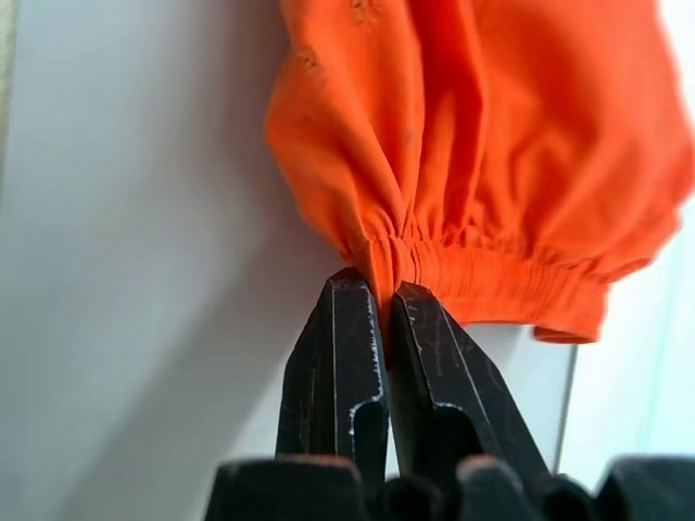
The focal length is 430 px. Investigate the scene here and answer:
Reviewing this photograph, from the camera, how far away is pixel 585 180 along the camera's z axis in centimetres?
12.8

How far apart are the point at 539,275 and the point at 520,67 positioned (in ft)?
0.20

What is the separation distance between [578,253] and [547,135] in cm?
3.7

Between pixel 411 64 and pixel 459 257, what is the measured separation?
0.161 feet

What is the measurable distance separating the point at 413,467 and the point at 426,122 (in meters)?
0.08

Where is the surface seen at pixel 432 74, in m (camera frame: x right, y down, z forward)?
(0.022, -0.046, 0.106)

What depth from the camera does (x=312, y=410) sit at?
0.197 ft

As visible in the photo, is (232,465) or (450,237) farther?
(450,237)

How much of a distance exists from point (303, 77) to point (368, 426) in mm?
66

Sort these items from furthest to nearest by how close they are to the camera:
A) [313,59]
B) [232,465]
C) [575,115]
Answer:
[575,115] → [313,59] → [232,465]

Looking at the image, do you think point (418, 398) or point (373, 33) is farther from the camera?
point (373, 33)

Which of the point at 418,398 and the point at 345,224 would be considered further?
the point at 345,224

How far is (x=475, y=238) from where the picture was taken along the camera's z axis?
4.58 inches

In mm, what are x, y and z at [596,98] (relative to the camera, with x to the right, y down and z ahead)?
(75, -48, 127)

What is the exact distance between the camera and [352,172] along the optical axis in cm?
8.9

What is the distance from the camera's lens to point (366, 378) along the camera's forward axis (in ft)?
0.20

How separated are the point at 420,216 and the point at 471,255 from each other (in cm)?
2.1

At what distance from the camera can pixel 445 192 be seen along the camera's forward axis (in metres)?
0.11

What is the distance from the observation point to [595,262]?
14.0 centimetres

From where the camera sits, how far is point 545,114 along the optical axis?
0.408 ft

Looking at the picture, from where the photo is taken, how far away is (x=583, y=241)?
0.13 meters

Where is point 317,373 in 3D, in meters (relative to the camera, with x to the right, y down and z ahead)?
(-0.004, 0.017, 0.064)

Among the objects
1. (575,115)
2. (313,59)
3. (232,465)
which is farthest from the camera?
(575,115)
